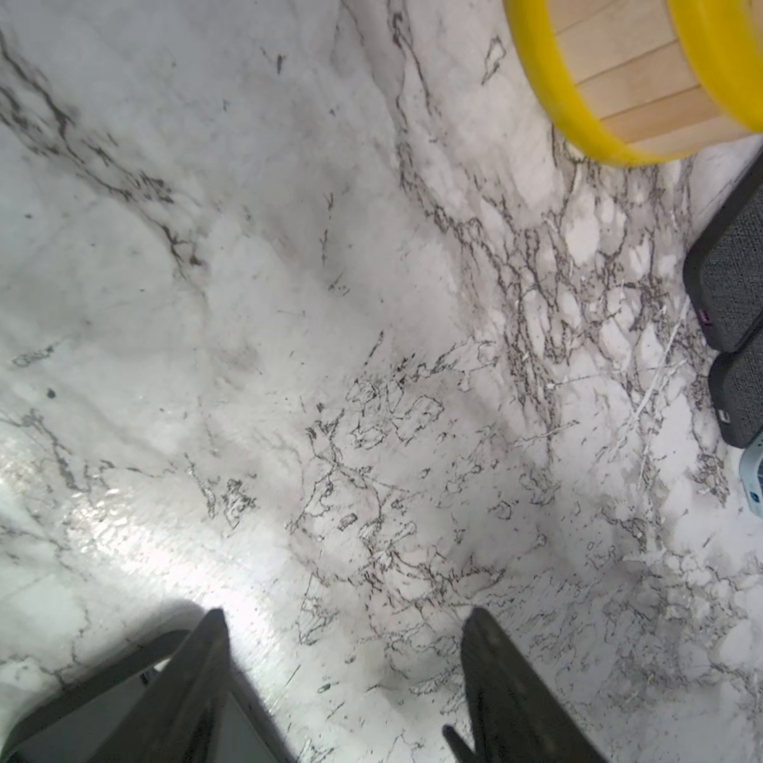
**Question:** Can you tell me which way the gripper should slide sideways to avoid the marble at column 196, row 308? Format: JSON
**Answer:** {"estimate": "right"}

**Question:** In the photo, which way is toward the marble at column 196, row 308 for the gripper, vertically speaking? Format: JSON
**Answer:** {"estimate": "up"}

